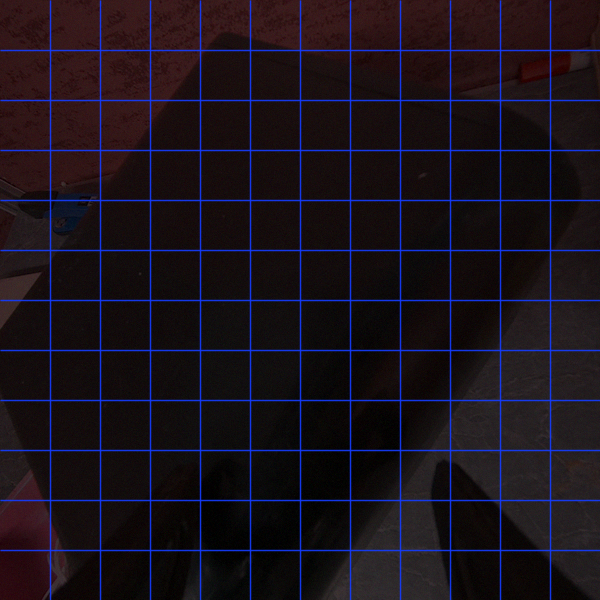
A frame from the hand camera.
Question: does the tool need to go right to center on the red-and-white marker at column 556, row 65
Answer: yes

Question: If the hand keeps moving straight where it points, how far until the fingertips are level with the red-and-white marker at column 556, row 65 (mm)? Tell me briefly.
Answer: Looks like 291 millimeters.

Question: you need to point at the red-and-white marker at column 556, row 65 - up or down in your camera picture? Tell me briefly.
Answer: Up, toward the red-and-white marker at column 556, row 65.

